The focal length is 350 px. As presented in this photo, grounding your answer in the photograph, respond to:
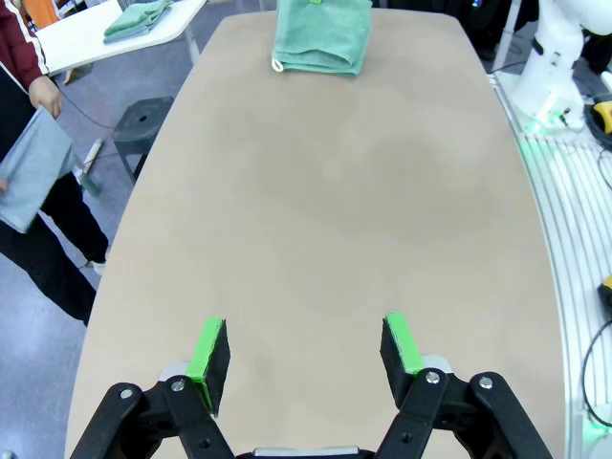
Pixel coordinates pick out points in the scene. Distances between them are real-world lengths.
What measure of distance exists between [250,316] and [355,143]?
285 mm

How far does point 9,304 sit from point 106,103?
5.092ft

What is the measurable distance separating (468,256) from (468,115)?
0.266 metres

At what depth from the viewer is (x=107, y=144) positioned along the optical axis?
1.910 meters

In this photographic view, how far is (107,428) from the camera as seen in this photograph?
72 mm

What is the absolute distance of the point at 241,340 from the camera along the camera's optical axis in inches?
14.43

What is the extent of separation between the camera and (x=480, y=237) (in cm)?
40.1

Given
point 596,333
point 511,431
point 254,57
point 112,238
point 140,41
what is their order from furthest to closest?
point 112,238, point 140,41, point 254,57, point 596,333, point 511,431

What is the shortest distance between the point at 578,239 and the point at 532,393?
39.7 cm

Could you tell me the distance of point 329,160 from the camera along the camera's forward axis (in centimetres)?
48.0

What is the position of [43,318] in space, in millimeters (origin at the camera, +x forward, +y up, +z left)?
(1360, -411, 1303)

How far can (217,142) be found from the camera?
20.56 inches

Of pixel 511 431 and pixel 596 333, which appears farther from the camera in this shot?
pixel 596 333

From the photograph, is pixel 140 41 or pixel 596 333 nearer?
pixel 596 333

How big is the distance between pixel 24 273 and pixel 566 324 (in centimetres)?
227.6

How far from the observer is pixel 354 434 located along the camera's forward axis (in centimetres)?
30.8

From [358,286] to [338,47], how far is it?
1.411 feet

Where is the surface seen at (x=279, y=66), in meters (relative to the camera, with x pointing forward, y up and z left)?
(0.592, 0.316, 0.045)

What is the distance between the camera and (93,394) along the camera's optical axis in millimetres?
342

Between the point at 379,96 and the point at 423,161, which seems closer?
the point at 423,161

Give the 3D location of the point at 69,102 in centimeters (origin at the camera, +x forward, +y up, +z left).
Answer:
(225.9, 110.9, 193.7)

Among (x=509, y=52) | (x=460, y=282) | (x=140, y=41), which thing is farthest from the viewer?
(x=509, y=52)

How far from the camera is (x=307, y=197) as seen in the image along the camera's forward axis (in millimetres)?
452
